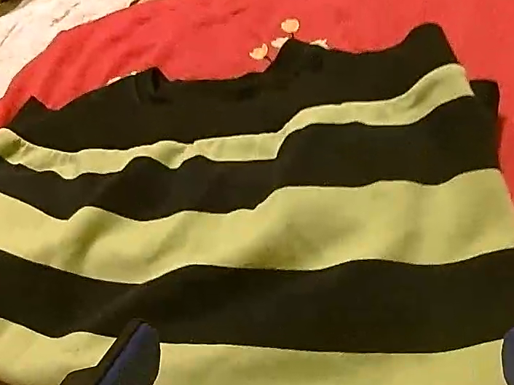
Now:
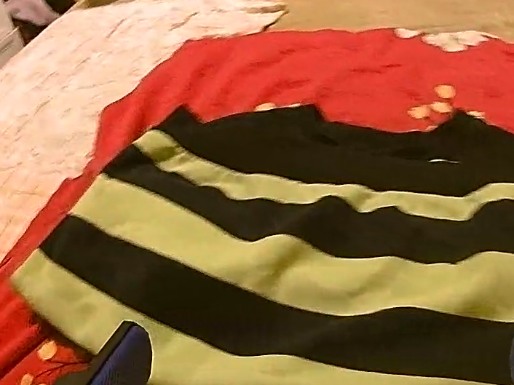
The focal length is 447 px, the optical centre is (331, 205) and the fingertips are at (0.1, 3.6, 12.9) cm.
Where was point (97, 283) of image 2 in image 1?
out of view
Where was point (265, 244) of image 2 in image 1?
[74, 219]
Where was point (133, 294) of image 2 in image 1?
out of view
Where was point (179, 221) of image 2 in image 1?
[10, 212]
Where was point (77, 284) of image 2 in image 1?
out of view
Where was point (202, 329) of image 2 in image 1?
[27, 315]
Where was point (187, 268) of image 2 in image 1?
[13, 257]
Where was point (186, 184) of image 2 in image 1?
[27, 174]
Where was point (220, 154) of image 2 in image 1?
[57, 138]
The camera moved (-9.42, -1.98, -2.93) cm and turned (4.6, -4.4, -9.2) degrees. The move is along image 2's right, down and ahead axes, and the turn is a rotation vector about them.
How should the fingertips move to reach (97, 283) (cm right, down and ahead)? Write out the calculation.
In image 1: out of view, so can't triangulate
Depth ≈ 27.1 cm
Right of the camera ≈ -15.9 cm
Down from the camera ≈ 5.3 cm
From the fingertips = (right, down, depth) - fingertips = (-15.9, 5.3, 27.1) - (0.1, 3.6, 12.9) = (-16.0, 1.7, 14.2) cm
Would the fingertips close on that exact spot? no
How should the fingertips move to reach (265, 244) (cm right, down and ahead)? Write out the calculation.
In image 1: (74, 219)
Lens distortion: too large to triangulate
Depth ≈ 27.2 cm
Right of the camera = (x - centre x) · depth / focal length = (265 - 331) · 27.2 / 447 = -4.0 cm
Down from the camera = (y - centre y) · depth / focal length = (244 - 205) · 27.2 / 447 = 2.4 cm
From the fingertips = (right, down, depth) - fingertips = (-4.0, 2.4, 27.2) - (0.1, 3.6, 12.9) = (-4.1, -1.2, 14.3) cm
Would the fingertips close on that exact spot? no
